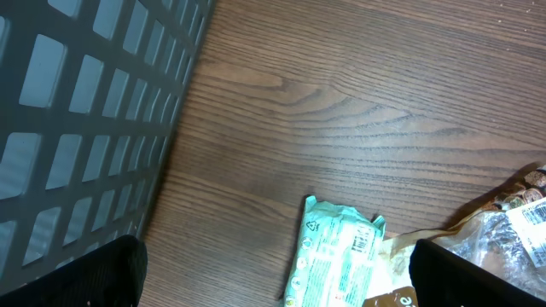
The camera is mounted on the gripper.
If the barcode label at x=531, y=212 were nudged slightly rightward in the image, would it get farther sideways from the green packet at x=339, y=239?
Yes

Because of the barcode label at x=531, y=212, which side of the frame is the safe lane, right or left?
Left

